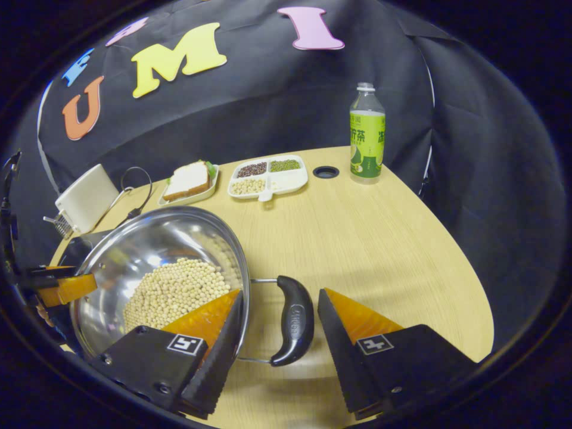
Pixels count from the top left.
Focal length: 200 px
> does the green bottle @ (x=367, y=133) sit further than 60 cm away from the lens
no
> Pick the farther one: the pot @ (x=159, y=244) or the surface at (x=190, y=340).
the pot @ (x=159, y=244)
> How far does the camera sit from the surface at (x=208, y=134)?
about 54.5 cm
